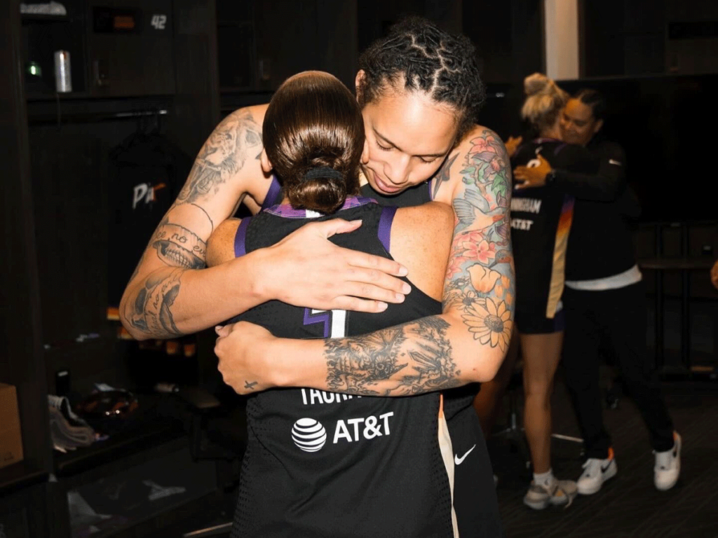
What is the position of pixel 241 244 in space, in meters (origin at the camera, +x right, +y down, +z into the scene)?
(-0.18, -0.04, 1.37)

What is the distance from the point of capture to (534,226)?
11.1 feet

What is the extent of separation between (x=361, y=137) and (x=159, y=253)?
1.58 ft

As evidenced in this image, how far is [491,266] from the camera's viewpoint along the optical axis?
4.84 ft

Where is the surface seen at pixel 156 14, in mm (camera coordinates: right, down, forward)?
(-897, -1130, 3875)

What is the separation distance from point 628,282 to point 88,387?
2.44 m

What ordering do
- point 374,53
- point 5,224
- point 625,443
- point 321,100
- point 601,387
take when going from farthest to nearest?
point 601,387 > point 625,443 > point 5,224 > point 374,53 > point 321,100

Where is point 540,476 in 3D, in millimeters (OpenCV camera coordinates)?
(745, 854, 3592)

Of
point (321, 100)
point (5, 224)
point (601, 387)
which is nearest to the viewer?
point (321, 100)

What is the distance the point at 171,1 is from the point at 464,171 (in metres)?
2.63

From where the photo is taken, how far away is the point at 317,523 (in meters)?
1.31

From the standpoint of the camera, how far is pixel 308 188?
1.26 m

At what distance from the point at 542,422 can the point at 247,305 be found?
2395mm

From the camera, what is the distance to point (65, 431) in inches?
129

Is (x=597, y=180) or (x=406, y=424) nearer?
(x=406, y=424)

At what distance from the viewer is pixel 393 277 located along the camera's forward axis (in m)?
1.30

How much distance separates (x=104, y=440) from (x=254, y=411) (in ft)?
7.23

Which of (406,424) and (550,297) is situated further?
(550,297)

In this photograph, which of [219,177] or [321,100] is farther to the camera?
[219,177]

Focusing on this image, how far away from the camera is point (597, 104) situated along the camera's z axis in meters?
3.80

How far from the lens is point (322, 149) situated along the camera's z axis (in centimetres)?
125

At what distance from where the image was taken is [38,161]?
373 cm

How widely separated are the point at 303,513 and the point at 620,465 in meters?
3.08
